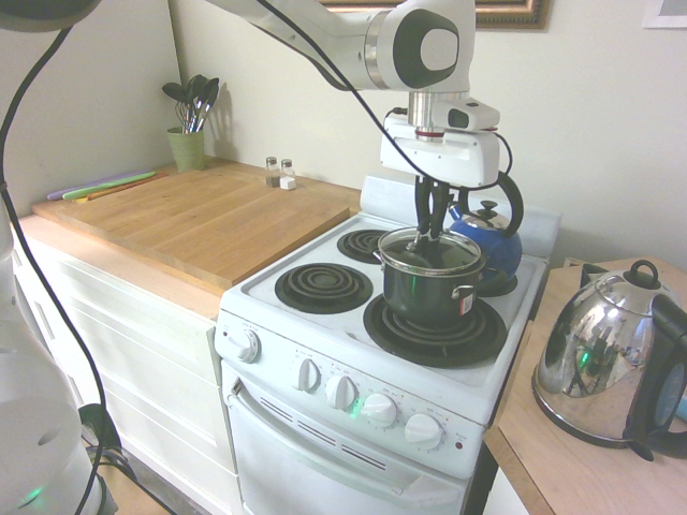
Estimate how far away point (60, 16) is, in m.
0.238
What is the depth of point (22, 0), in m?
0.222
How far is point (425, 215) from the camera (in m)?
0.679
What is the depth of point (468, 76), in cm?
57.5
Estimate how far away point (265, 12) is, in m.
0.384
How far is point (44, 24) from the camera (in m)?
0.241
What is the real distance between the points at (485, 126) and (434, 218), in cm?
16.4
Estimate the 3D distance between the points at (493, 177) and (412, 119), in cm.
13.9
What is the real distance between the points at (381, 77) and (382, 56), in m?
0.027
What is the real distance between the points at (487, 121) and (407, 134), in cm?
13.3
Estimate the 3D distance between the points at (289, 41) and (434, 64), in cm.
17.5
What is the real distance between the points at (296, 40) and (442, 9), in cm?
17.9
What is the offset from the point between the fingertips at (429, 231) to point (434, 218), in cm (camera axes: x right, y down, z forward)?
0.1, -1.8, -2.9
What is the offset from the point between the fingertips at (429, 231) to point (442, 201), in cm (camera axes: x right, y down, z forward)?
1.2, -4.4, -4.0
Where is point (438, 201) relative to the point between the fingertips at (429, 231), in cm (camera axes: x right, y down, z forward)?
0.4, -4.3, -4.5
